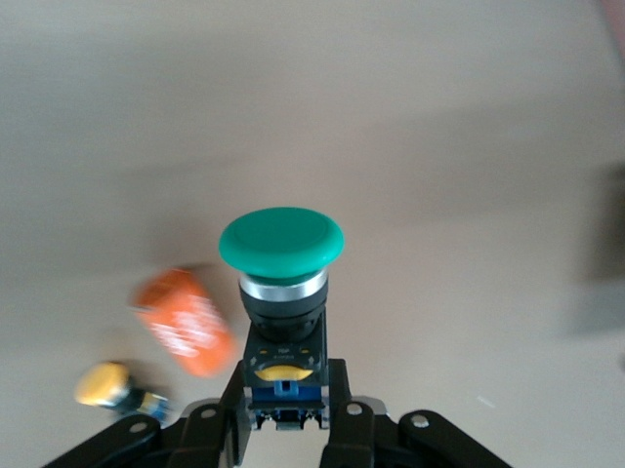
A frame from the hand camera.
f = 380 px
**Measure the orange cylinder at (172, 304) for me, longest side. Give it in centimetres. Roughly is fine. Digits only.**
9

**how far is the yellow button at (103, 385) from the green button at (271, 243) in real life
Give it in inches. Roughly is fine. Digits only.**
12

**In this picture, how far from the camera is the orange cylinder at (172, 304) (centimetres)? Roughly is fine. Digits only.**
27

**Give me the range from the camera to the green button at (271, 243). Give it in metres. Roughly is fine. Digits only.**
0.11

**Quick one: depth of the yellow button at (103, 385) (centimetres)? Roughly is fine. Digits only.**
33

